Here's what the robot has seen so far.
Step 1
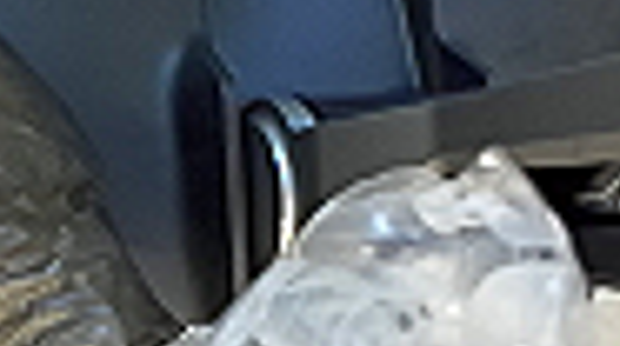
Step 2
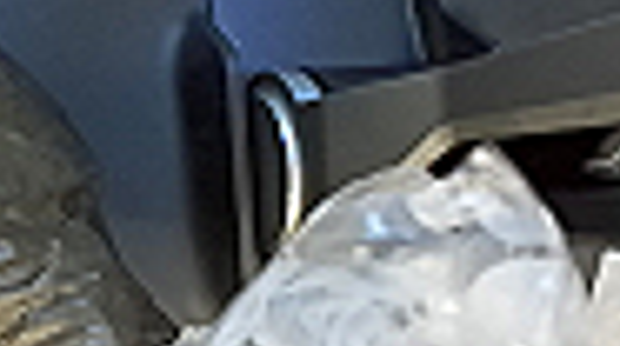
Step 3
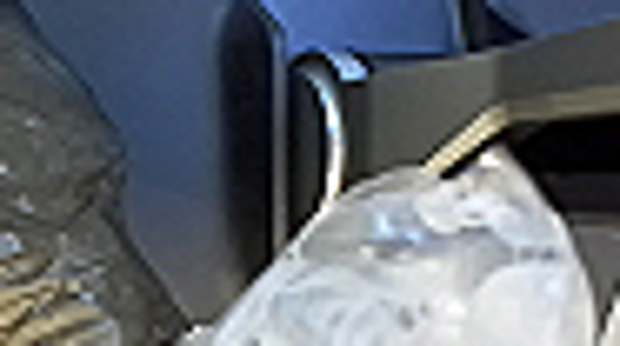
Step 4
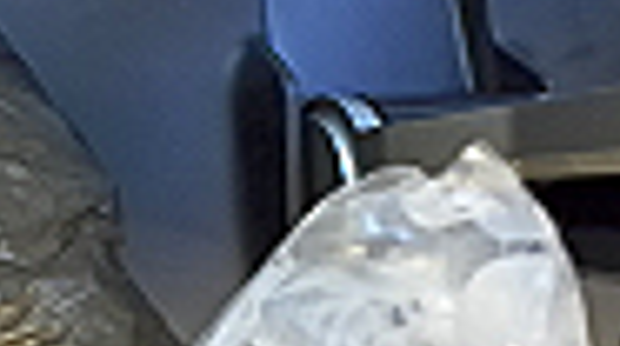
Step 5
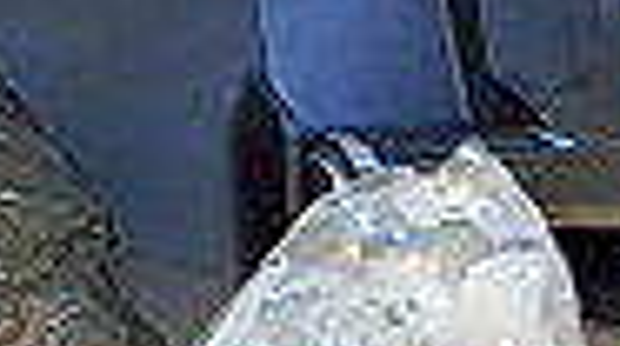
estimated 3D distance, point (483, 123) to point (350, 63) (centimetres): 12.2
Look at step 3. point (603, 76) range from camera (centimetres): 23.6
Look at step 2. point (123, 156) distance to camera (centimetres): 37.7
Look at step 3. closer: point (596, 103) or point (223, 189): point (596, 103)
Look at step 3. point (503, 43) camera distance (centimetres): 53.2
